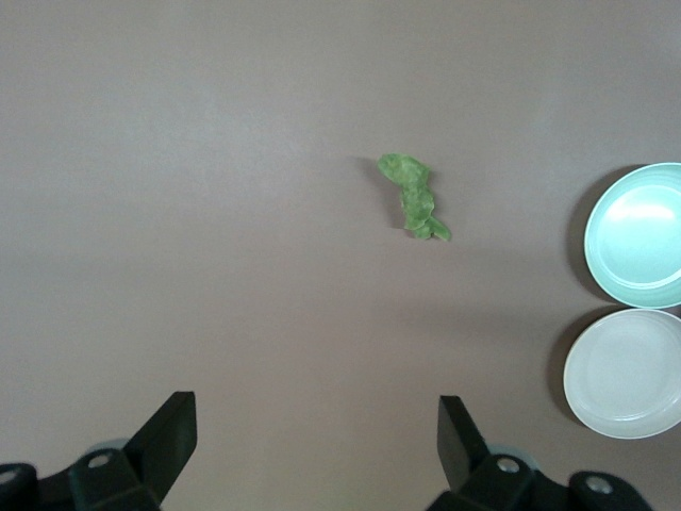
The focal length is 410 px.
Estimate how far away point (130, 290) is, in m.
0.616
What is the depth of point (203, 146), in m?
0.581
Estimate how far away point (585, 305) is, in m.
0.593
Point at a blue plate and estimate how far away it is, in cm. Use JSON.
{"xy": [632, 238], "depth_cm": 57.2}
